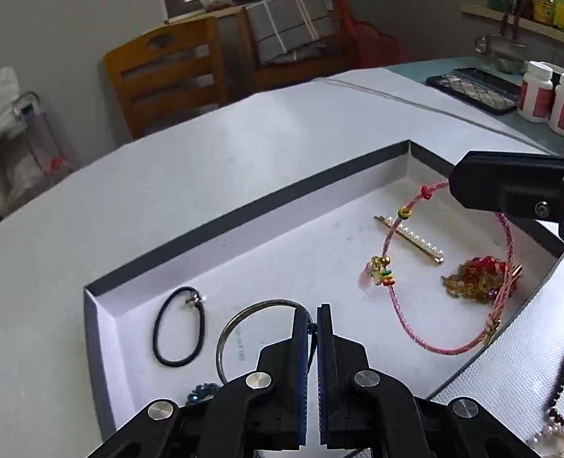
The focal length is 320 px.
1. Report the depth value at the surface at (490, 201).
(1) 90 mm (2) 52 mm
1
2. From this vantage point, how far off is the surface at (153, 236)?
(1) 579 mm (2) 284 mm
2
3. From the camera's point of view, is the surface at (267, 335) more than 400 mm away?
(1) No (2) Yes
1
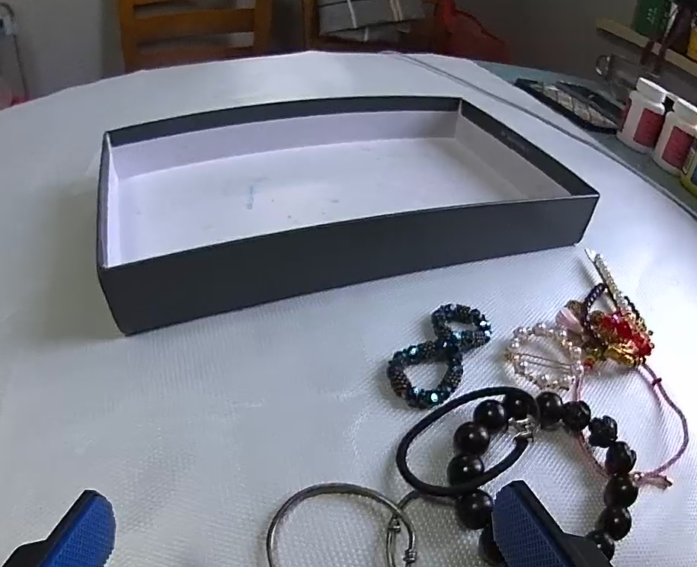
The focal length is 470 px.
4. Report the depth value at the surface at (372, 562).
(1) 39 mm (2) 136 mm (3) 73 mm
2
5. From this vantage point, how far off is the surface at (252, 162)?
(1) 530 mm (2) 333 mm (3) 209 mm (4) 844 mm
2
6. From the camera's point of view, is the surface at (52, 358) more than 100 mm away?
(1) Yes (2) No
1
